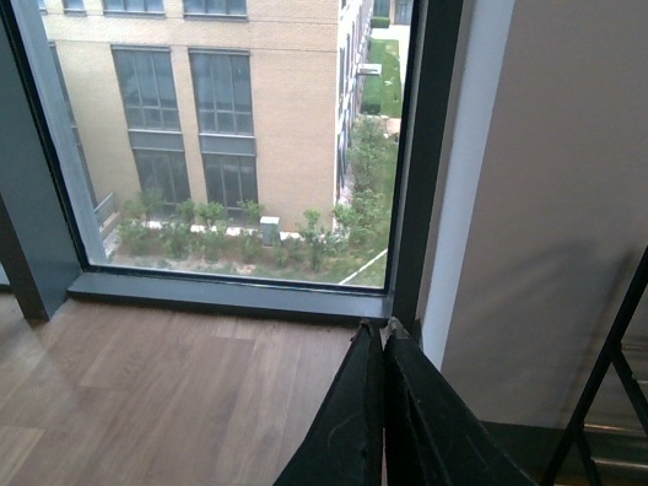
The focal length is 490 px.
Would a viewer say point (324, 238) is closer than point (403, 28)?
No

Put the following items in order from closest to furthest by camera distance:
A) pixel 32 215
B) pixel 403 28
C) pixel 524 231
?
pixel 524 231
pixel 403 28
pixel 32 215

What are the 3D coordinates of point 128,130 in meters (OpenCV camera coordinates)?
(-0.397, -0.228, 0.996)

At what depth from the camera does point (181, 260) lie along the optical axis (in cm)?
119.6

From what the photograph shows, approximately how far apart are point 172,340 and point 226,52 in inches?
24.30

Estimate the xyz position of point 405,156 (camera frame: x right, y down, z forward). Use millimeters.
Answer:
(152, -161, 904)

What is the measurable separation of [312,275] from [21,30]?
75.4 centimetres

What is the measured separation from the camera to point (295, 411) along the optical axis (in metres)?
0.926

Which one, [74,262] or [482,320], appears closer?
[482,320]

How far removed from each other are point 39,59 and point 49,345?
0.592 m

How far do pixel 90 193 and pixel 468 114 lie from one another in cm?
85.9

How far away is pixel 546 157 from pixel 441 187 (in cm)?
26.2

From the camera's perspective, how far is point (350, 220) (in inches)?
42.00

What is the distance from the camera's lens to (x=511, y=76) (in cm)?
48.2

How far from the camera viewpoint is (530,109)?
497mm

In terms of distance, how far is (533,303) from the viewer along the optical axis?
2.098 ft

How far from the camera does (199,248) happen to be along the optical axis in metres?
1.168

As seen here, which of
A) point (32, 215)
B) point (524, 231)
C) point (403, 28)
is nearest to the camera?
point (524, 231)

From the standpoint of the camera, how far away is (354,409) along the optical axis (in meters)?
0.072

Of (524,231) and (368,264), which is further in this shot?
(368,264)

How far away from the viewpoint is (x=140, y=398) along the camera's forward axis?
0.955m

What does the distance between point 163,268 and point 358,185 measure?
1.781 ft

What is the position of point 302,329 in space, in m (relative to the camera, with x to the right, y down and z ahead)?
(-0.048, 0.196, 1.118)
